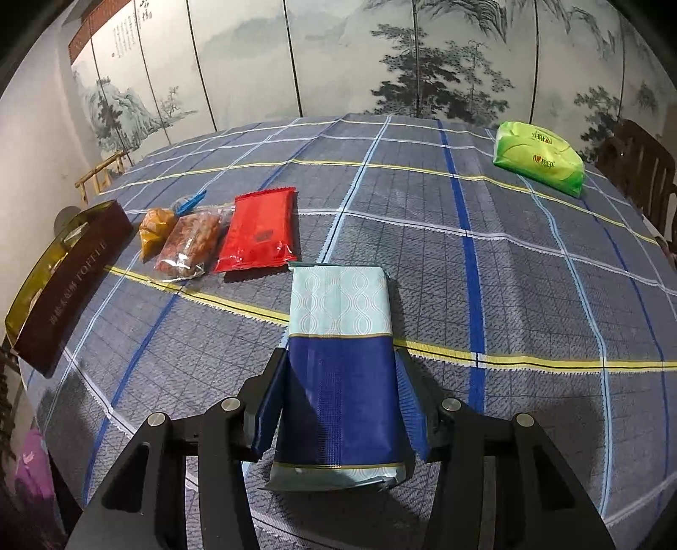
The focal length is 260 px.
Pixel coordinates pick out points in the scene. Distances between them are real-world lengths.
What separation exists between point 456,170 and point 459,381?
24.9 cm

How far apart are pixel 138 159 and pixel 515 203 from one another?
7.225ft

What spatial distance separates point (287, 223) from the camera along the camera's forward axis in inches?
7.76

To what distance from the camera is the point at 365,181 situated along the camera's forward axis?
0.254m

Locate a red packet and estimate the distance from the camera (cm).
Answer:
(260, 230), 19.3 cm

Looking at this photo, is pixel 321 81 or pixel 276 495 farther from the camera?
pixel 321 81

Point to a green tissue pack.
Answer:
(540, 156)

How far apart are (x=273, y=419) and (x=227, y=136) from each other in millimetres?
613

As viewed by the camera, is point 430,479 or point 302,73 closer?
point 430,479

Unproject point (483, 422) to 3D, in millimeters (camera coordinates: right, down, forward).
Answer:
(46, 44, 66)

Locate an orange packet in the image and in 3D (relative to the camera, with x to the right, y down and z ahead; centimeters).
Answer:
[154,226], at (-17.5, -5.7, 19.5)

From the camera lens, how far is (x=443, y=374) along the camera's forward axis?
0.120 m

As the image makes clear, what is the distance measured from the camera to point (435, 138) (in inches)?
13.80

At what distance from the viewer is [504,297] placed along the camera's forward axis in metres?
0.145

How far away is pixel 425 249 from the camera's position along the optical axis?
180 mm

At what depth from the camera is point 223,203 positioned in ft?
0.849

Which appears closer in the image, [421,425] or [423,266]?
[421,425]

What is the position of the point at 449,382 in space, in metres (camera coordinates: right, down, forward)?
(0.055, 0.048, 0.117)

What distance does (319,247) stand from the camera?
19.1 centimetres

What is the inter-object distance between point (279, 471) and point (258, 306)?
0.337 feet
